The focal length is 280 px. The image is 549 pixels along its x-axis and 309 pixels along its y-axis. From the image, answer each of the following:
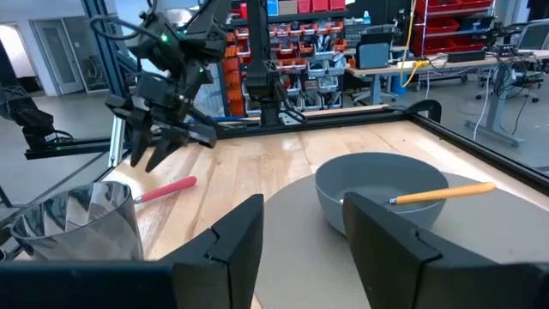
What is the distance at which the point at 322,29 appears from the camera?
2077 mm

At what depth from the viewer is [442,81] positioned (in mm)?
4397

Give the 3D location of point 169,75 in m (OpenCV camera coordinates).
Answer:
(-0.174, -0.133, 0.454)

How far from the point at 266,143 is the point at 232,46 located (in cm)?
217.0

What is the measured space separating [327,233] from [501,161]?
1.088 ft

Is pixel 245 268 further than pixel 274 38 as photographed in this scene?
No

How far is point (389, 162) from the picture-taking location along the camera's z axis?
0.40 meters

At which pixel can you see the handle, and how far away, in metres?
(168, 189), 0.478 metres

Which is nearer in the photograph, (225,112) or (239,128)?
(239,128)

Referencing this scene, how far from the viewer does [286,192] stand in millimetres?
454

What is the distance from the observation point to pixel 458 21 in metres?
3.64

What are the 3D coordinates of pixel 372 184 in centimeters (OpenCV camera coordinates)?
(14.9, 4.4, 42.5)

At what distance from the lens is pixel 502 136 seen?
2530 mm

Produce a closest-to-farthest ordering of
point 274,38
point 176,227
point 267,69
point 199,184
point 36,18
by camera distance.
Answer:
1. point 176,227
2. point 199,184
3. point 267,69
4. point 274,38
5. point 36,18

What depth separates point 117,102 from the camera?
1.446ft

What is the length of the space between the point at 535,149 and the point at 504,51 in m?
0.85

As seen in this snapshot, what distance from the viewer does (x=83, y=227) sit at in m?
0.22

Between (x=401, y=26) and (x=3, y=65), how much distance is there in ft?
13.24
